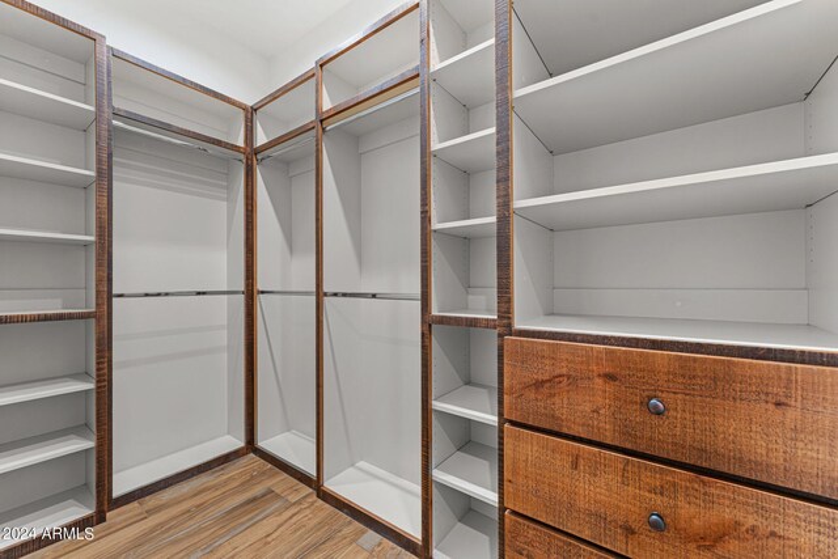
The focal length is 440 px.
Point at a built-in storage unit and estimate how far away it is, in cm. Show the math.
Location: (373, 313)
Edges: (369, 109), (385, 521)
Span in pixels = sqrt((385 - 369)^2 + (521 - 109)^2) = 412 px
True span: about 220.6 cm
Depth = focal length * true span / span in pixels = 440 * 220.6 / 412 = 235.6 cm
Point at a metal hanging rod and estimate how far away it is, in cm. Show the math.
Location: (178, 293)
Edges: (114, 295), (244, 292)
Span in pixels = sqrt((244 - 114)^2 + (295 - 292)^2) = 130 px
True span: about 73.4 cm
Depth = focal length * true span / span in pixels = 440 * 73.4 / 130 = 248.4 cm
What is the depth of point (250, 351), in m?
2.656
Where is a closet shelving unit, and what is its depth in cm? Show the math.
Location: (178, 278)
Edges: (174, 482), (178, 77)
Span in pixels = sqrt((178 - 174)^2 + (482 - 77)^2) = 405 px
True span: about 235.6 cm
Depth = focal length * true span / span in pixels = 440 * 235.6 / 405 = 256.0 cm
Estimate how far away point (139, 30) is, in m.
2.329
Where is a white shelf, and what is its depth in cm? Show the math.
Location: (173, 464)
Edges: (114, 486), (238, 440)
Span in pixels = sqrt((238 - 114)^2 + (486 - 440)^2) = 132 px
True span: about 73.7 cm
Depth = focal length * true span / span in pixels = 440 * 73.7 / 132 = 245.7 cm
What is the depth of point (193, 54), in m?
2.528
